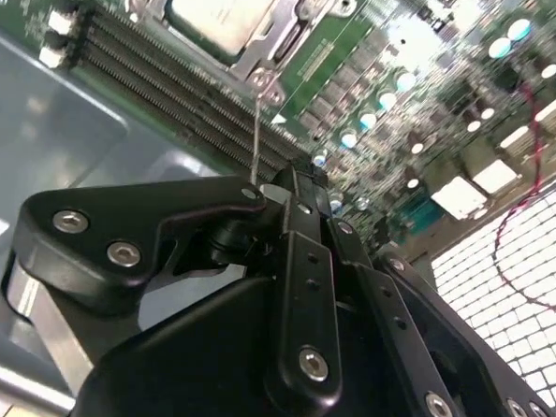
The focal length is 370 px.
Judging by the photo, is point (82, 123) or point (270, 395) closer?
point (270, 395)

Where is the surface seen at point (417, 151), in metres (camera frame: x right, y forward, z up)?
(0.073, 0.194, 0.030)

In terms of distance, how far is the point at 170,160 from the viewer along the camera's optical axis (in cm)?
22.1

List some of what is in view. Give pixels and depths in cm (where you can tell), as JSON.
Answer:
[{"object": "grey metal cpu cover", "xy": [289, 36], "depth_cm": 17.6}, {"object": "thin wire locking lever", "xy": [257, 129]}]

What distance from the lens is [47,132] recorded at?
181 mm

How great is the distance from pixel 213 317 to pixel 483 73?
6.92 inches

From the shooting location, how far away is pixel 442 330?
0.098m

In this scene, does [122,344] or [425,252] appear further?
[425,252]

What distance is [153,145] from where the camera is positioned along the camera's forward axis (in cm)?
21.7

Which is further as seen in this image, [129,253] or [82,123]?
[82,123]

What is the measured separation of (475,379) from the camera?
3.39 inches

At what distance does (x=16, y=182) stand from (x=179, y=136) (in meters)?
0.090

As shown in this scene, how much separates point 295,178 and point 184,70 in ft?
0.331

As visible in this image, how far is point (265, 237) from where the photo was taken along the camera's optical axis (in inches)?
4.47

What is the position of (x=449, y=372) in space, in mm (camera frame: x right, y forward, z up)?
(43, 94, -41)

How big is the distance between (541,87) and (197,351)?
194mm

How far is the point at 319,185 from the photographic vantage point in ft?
0.480

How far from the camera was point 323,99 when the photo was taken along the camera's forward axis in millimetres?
189
